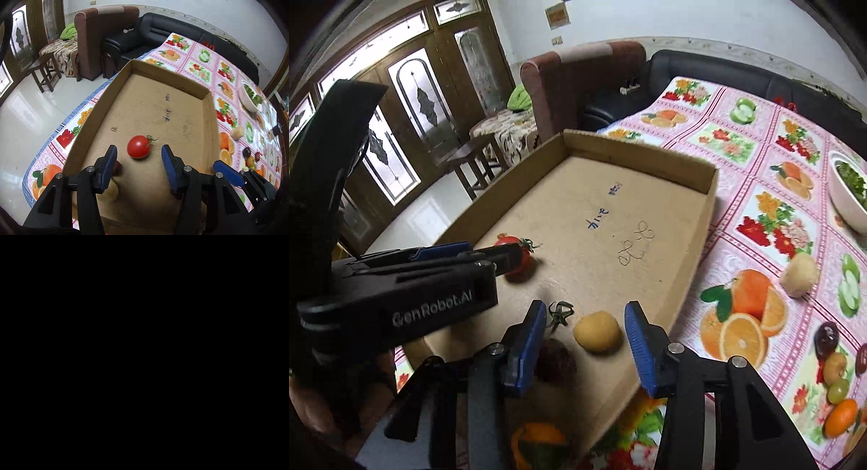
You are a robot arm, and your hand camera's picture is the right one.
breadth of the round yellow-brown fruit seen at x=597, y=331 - 0.028 meters.
